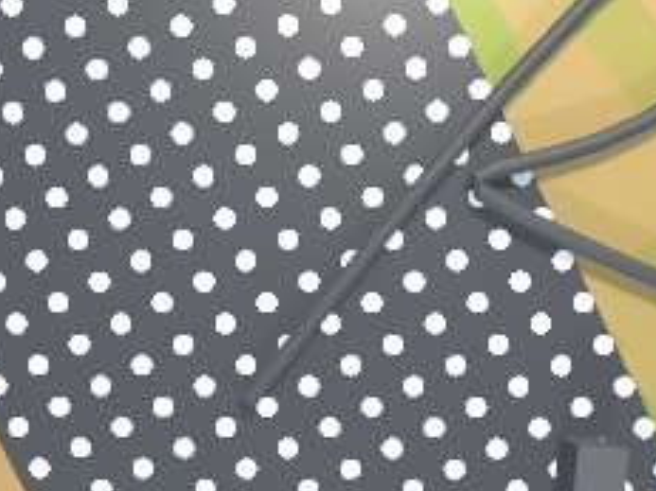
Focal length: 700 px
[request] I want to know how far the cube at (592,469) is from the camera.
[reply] 25.1 cm
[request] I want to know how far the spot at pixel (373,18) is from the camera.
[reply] 27.5 cm
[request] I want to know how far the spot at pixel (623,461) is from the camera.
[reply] 25.2 cm
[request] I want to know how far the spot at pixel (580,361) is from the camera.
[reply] 27.2 cm
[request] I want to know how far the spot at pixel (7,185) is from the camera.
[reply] 26.3 cm
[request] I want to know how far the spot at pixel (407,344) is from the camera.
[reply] 26.8 cm
